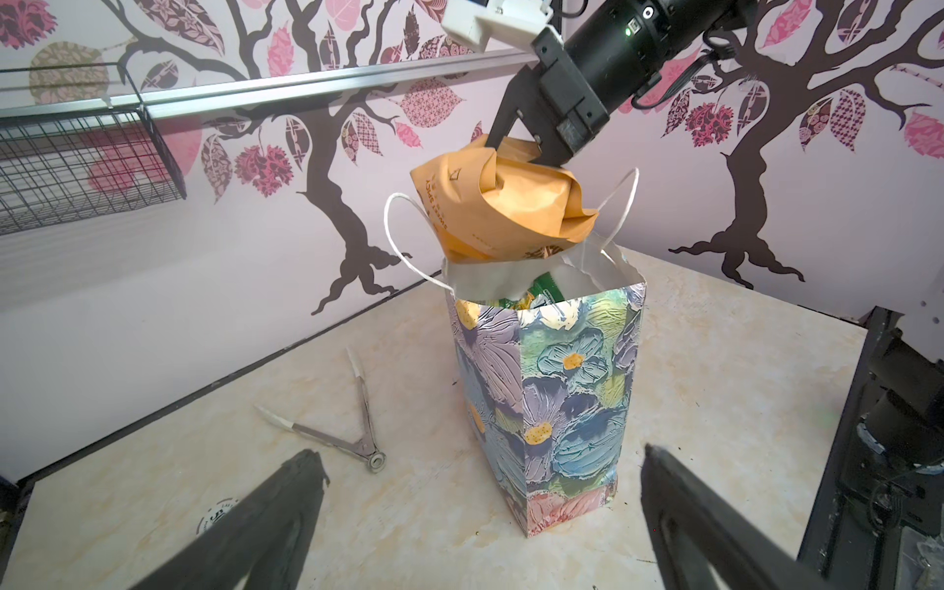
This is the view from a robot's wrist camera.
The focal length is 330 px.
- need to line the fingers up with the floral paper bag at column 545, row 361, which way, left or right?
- right
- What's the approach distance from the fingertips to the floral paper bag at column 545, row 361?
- approximately 13.6cm
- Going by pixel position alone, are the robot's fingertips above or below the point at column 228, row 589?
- above
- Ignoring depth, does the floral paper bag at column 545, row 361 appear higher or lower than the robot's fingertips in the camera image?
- higher
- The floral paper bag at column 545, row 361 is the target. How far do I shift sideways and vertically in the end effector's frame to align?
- 5.4cm to the right, 7.5cm down
